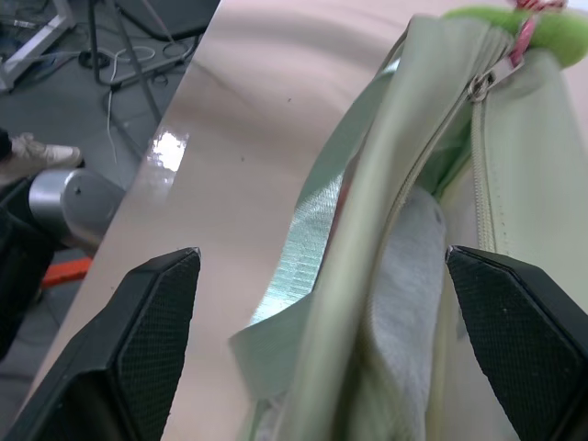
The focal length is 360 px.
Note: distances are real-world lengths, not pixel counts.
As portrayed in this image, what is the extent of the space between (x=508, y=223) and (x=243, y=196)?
19.6 centimetres

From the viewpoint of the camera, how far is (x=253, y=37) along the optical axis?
41.3 centimetres

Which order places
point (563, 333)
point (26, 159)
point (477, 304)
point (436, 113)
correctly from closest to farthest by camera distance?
1. point (563, 333)
2. point (477, 304)
3. point (436, 113)
4. point (26, 159)

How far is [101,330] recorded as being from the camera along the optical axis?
0.062 metres

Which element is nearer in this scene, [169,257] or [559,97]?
[169,257]

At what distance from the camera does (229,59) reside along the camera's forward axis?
0.382 metres

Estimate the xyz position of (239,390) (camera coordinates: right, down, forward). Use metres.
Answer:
(-0.028, 0.096, 0.204)

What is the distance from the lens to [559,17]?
0.172 meters

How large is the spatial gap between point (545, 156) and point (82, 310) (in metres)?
0.251

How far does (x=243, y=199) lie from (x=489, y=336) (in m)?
0.221

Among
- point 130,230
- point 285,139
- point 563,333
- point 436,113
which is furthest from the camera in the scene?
point 285,139

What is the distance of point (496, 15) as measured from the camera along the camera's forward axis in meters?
0.167

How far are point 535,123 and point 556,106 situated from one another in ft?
0.049

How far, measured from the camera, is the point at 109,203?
0.424 metres

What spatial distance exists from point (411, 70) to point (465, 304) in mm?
88

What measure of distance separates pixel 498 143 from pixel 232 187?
19.4cm

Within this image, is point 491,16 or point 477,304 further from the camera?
point 491,16

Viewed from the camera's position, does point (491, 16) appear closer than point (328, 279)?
No

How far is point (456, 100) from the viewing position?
14.3 centimetres

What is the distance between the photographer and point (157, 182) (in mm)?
279

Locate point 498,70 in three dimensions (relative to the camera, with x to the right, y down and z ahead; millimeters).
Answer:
(91, -65, 155)

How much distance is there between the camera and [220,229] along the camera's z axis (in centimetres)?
26.4

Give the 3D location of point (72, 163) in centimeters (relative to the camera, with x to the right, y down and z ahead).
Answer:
(-73.2, -19.4, 121.2)
